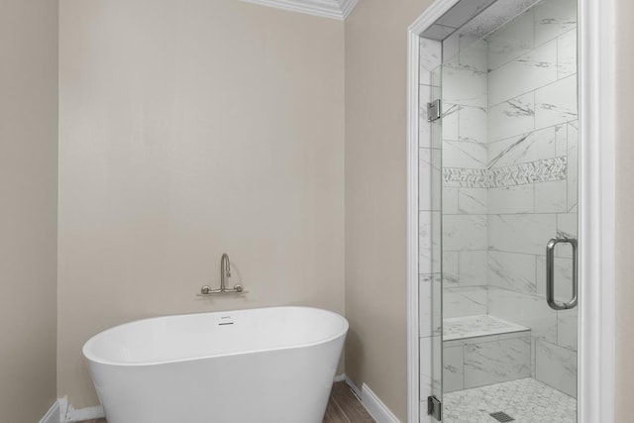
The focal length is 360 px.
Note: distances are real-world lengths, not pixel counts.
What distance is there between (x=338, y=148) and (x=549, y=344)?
6.08 ft

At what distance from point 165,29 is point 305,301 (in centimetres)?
216

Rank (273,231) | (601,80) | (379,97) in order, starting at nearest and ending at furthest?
(601,80) → (379,97) → (273,231)

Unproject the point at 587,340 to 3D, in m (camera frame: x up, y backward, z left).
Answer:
(-0.36, -1.02, -0.76)

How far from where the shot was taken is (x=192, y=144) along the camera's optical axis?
99.7 inches

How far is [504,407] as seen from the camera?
174 cm

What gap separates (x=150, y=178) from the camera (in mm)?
2451

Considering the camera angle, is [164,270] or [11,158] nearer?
[11,158]

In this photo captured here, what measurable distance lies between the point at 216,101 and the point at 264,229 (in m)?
0.97

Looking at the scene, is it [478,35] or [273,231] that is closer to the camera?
[478,35]

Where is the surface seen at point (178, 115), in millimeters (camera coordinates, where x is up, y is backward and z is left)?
(662, -2510, 952)

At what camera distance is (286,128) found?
273 cm

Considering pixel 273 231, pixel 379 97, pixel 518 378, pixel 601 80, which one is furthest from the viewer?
pixel 273 231

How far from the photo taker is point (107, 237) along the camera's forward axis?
93.4 inches

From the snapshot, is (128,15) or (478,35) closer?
(478,35)

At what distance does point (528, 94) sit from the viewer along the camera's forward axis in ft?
5.35

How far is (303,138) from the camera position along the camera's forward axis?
2.77 m

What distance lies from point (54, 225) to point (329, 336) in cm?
181

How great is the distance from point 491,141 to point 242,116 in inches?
65.7

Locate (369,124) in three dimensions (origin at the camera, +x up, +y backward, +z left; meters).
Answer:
(0.58, -2.40, -0.35)

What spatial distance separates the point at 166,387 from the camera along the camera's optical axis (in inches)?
68.3

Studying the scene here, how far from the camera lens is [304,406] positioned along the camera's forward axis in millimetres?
1943

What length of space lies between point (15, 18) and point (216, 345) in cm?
213
